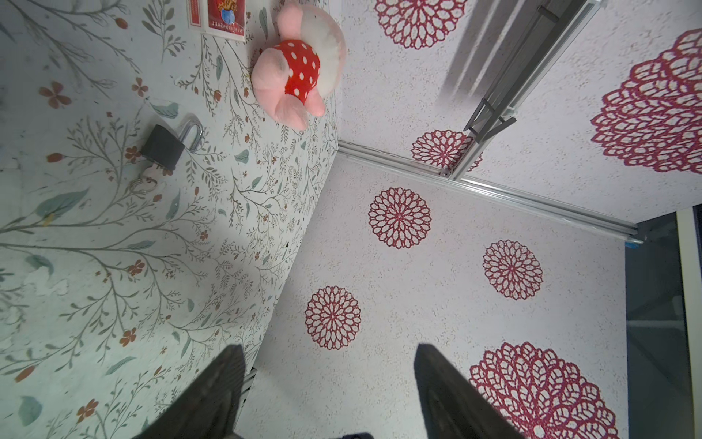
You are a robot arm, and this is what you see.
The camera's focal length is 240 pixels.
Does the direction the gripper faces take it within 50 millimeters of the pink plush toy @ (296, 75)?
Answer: No.
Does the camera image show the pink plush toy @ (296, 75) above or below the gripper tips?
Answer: Above.
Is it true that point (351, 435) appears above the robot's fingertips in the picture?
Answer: No.
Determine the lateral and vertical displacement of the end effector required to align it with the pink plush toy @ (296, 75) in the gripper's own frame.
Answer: Left by 39 millimeters, up by 99 millimeters.
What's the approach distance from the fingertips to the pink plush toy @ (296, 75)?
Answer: ~294 millimeters.
